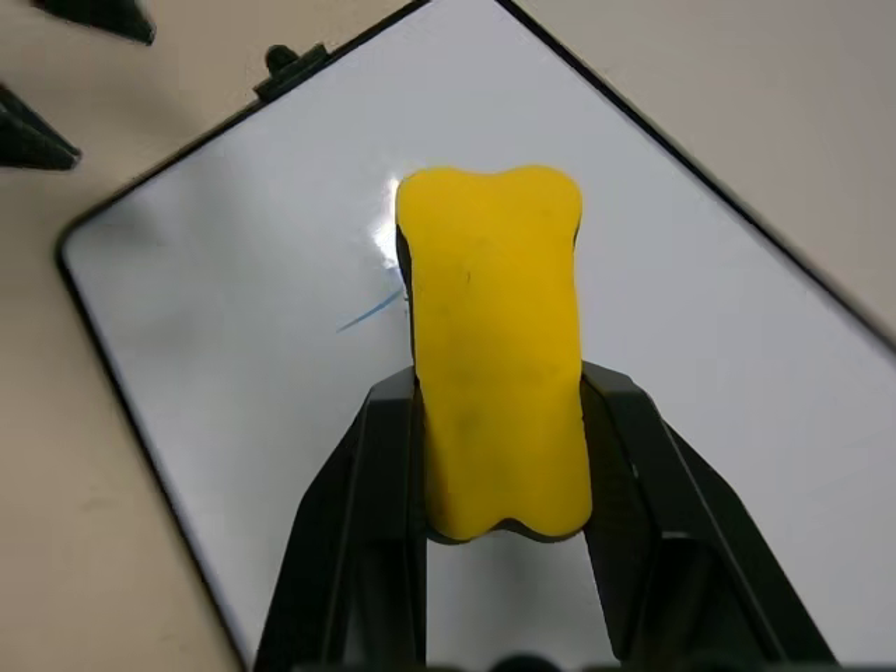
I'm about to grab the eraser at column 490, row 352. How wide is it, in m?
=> 0.027 m
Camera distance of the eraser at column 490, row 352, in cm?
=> Looks like 8.8 cm.
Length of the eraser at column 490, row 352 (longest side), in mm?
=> Estimated 60 mm.
